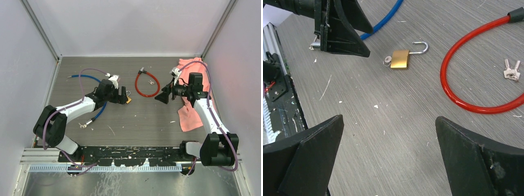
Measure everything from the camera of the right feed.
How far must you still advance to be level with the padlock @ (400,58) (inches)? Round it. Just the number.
9
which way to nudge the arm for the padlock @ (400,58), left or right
right
